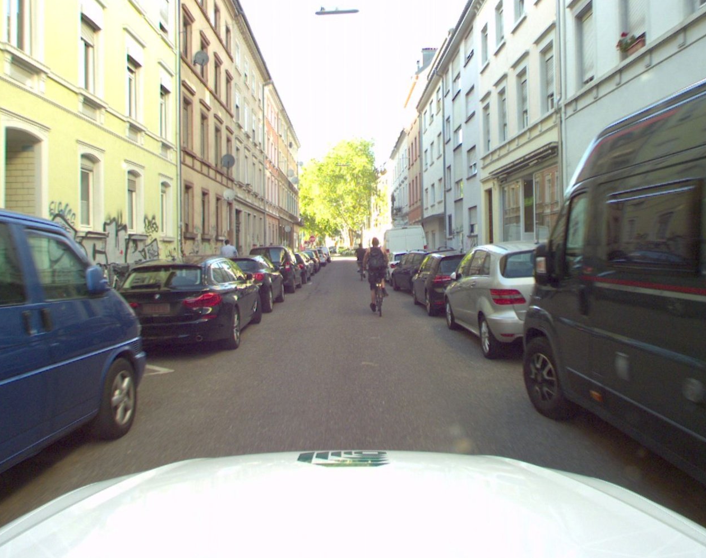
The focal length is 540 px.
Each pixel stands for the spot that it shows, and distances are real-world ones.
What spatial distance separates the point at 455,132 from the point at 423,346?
22277mm

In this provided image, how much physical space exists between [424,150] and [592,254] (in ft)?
120

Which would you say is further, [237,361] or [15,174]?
[15,174]

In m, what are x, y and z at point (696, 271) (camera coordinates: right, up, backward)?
(1.70, 0.04, -2.76)

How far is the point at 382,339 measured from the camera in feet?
30.3

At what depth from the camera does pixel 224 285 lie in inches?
327

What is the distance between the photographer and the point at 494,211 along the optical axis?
69.5 feet

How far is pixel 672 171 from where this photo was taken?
2.95 m

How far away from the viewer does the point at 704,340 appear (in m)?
2.70

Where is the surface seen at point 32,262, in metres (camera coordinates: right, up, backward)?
(-2.11, 0.11, -3.50)

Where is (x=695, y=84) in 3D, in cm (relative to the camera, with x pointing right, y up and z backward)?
(178, 101, -285)

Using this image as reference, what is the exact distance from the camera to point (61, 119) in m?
11.3

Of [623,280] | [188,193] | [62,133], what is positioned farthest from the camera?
[188,193]

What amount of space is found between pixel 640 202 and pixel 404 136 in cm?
4933

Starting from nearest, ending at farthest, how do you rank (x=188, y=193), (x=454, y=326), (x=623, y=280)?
(x=623, y=280) < (x=454, y=326) < (x=188, y=193)

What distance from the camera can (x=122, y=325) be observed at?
4799 millimetres

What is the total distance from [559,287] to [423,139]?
36.4m

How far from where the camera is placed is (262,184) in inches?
1556

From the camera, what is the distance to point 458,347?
334 inches

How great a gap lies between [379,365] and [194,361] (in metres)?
2.63

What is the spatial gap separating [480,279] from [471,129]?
1818 centimetres

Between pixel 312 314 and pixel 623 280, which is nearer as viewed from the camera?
pixel 623 280

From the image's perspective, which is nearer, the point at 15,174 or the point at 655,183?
the point at 655,183
